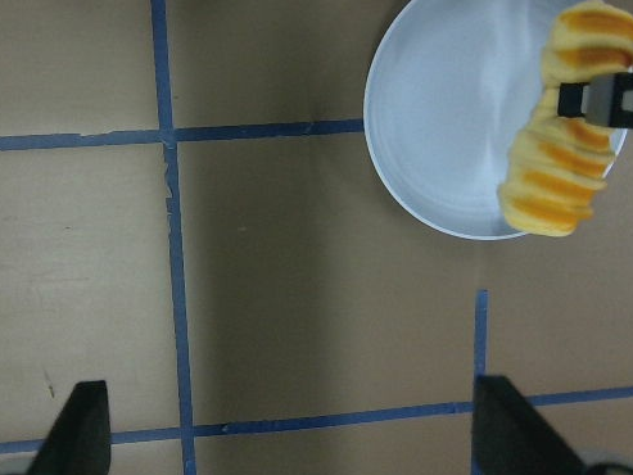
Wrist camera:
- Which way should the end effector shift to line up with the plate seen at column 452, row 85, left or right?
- right
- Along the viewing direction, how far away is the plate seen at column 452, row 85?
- 442 millimetres
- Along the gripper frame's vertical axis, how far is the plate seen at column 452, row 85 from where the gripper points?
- 93 millimetres up
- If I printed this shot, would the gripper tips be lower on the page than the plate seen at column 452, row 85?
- yes
